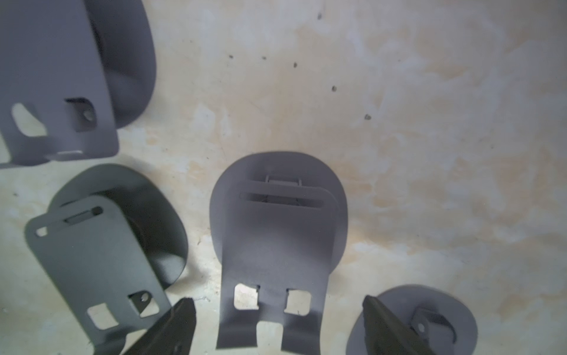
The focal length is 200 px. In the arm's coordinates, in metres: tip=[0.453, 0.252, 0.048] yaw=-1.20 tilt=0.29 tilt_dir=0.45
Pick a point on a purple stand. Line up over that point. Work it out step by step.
Purple stand: at (275, 230)
Where the gripper would land: (281, 281)
Gap right in the picture ≈ -0.003 m
Gap up in the picture ≈ 0.028 m
Picture right, in the arm's axes = (cos(yaw), sin(yaw)) = (cos(-1.20), sin(-1.20)) = (0.362, -0.932)
Picture up, in the arm's axes = (-sin(yaw), cos(yaw)) = (0.932, 0.362)
Move = gap right * picture right + gap up * picture up = -0.003 * (0.362, -0.932) + 0.028 * (0.932, 0.362) = (0.025, 0.013) m
Goal = tip + move = (0.453, 0.252) + (0.025, 0.013) = (0.478, 0.265) m
Length of the move = sqrt(0.025^2 + 0.013^2) = 0.028 m
Already lined up (within 0.02 m)? 0.028 >= 0.02, so no
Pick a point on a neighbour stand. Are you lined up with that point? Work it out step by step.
Neighbour stand: at (101, 261)
Where the gripper would land: (281, 281)
Gap right in the picture ≈ -0.098 m
Gap up in the picture ≈ 0.010 m
Picture right, in the arm's axes = (cos(yaw), sin(yaw)) = (cos(-1.20), sin(-1.20)) = (0.362, -0.932)
Picture up, in the arm's axes = (-sin(yaw), cos(yaw)) = (0.932, 0.362)
Move = gap right * picture right + gap up * picture up = -0.098 * (0.362, -0.932) + 0.010 * (0.932, 0.362) = (-0.026, 0.095) m
Goal = tip + move = (0.453, 0.252) + (-0.026, 0.095) = (0.427, 0.347) m
Length of the move = sqrt((-0.026)^2 + 0.095^2) = 0.098 m
Lined up (within 0.02 m)? 0.098 >= 0.02, so no
